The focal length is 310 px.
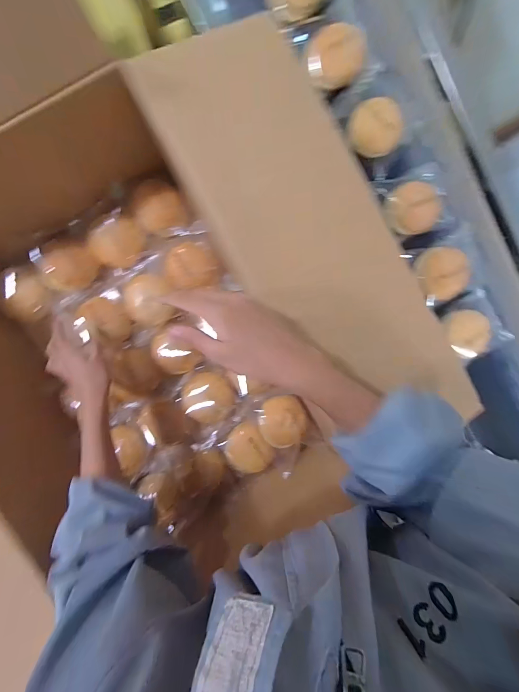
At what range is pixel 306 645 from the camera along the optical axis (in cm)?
12.1

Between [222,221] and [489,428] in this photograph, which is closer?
[222,221]

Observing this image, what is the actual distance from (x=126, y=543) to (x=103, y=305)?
395 millimetres

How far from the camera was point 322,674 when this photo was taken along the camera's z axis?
11.3cm

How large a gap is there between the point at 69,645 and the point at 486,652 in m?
0.324

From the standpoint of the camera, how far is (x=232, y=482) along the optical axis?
60.8 cm

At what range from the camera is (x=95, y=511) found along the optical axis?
0.367 metres

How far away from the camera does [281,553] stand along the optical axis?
0.237 metres

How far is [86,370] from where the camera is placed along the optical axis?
1.458 ft

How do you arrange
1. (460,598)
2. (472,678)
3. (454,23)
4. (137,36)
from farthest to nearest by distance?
1. (454,23)
2. (137,36)
3. (460,598)
4. (472,678)

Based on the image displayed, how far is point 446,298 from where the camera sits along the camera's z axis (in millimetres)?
597

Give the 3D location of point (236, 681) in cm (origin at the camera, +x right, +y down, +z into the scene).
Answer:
(-0.8, 11.2, 10.1)

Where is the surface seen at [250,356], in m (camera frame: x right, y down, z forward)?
(-0.008, 0.009, 0.267)

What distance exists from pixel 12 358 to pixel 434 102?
1.017 metres

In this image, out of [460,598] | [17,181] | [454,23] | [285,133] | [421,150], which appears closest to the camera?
[460,598]

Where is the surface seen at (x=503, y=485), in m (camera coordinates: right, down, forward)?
(0.208, 0.119, 0.260)

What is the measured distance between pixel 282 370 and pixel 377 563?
0.169 meters

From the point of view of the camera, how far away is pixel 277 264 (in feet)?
1.268

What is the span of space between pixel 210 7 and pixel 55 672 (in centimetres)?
99.1

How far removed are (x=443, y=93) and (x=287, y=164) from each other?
513 millimetres

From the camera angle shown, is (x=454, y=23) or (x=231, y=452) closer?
(x=231, y=452)

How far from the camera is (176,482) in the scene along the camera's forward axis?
0.597m

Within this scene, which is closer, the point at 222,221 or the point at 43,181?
the point at 222,221
